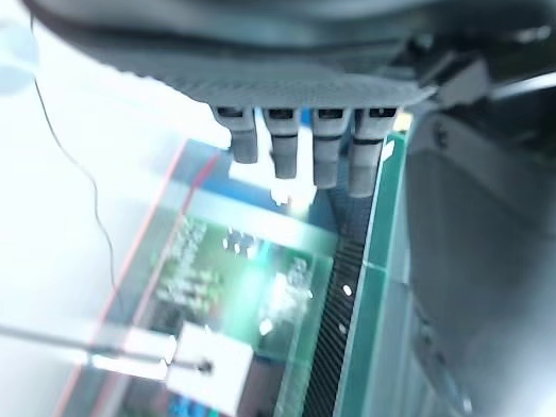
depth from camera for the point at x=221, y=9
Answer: ~1.9 in
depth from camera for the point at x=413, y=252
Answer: ~3.6 in
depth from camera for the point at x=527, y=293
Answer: ~2.3 in
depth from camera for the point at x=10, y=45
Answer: ~40.8 in
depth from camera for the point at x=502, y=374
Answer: ~3.0 in
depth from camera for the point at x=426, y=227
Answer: ~3.1 in
